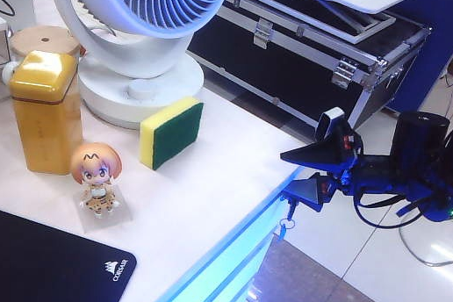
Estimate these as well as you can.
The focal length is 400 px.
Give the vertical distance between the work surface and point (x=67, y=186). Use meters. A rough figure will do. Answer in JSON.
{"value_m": 0.00}
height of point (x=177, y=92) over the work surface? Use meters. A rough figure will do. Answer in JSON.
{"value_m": 0.05}
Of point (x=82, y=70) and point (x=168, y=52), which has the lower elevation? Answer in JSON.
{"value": "point (x=82, y=70)"}
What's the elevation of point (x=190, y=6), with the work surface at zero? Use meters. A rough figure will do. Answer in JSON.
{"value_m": 0.18}
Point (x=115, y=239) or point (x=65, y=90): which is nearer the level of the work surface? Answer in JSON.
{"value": "point (x=115, y=239)"}
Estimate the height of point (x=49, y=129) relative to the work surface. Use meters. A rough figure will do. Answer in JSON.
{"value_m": 0.07}
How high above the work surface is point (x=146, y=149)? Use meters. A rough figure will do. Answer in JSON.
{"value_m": 0.03}
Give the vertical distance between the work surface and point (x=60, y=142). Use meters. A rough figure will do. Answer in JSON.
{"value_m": 0.05}
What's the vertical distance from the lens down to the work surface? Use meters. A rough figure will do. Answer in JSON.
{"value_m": 0.39}
